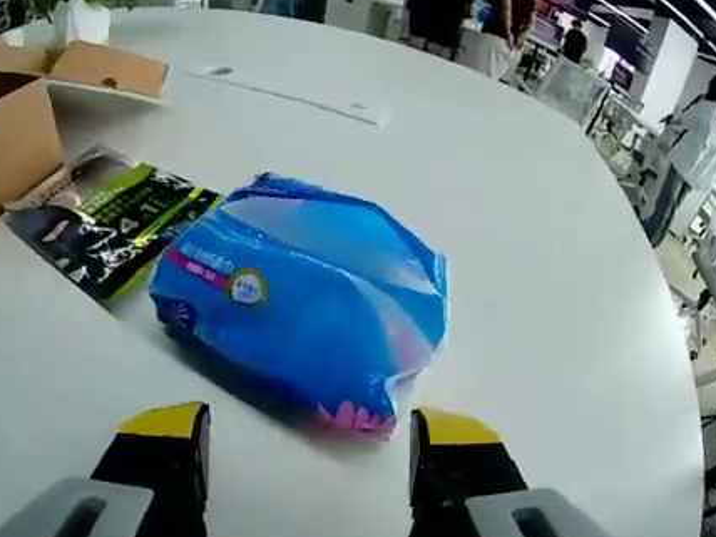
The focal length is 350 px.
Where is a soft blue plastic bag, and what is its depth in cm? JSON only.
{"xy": [293, 280], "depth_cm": 14.1}
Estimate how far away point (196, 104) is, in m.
0.381
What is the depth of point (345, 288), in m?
0.137
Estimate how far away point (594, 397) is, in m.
0.169
